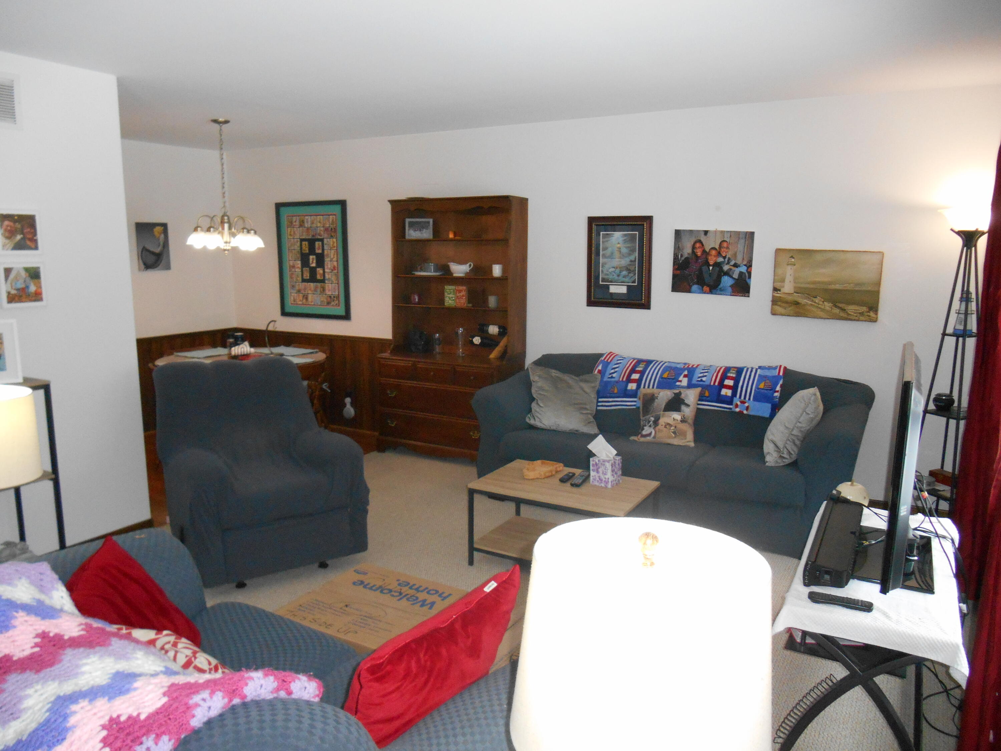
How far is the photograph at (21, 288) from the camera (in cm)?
360.0
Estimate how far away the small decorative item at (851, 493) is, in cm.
272.4
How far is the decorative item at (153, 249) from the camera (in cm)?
633.7
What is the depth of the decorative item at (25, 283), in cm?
360.0
